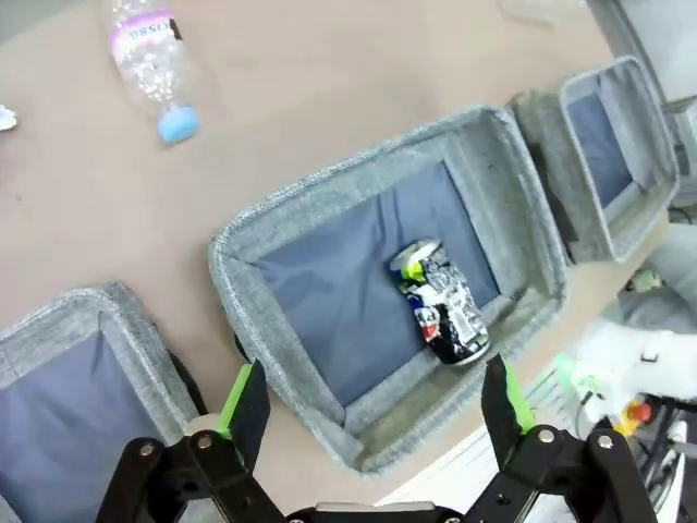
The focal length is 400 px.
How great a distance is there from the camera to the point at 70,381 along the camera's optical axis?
0.857 ft

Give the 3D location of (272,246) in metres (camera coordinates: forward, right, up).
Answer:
(0.320, -0.065, 0.018)

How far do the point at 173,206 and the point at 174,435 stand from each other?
192 mm

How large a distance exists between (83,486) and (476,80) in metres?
0.59

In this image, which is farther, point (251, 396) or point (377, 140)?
point (377, 140)

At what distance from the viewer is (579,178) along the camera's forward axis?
0.37 meters

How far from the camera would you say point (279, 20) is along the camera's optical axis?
33.0 cm

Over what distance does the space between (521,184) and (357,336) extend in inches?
8.30

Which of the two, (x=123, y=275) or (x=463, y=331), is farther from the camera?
(x=463, y=331)

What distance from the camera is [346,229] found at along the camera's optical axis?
1.138ft

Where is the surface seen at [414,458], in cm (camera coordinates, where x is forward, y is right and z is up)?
(38.6, 6.6, -20.2)

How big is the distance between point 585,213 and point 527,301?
0.407 ft

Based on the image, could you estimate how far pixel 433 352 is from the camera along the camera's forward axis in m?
0.38

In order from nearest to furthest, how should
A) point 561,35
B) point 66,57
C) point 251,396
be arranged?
point 251,396 → point 66,57 → point 561,35

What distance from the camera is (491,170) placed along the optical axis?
38.1 cm

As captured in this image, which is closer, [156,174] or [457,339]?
[156,174]

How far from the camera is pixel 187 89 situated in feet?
0.99

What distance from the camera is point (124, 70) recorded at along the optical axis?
10.05 inches

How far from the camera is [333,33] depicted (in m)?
0.35

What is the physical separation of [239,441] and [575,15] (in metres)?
0.76

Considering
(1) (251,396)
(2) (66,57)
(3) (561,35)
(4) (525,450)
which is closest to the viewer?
(4) (525,450)

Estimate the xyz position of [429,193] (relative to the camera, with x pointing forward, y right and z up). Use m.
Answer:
(0.380, 0.076, 0.074)

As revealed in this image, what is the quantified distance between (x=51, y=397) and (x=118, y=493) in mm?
271
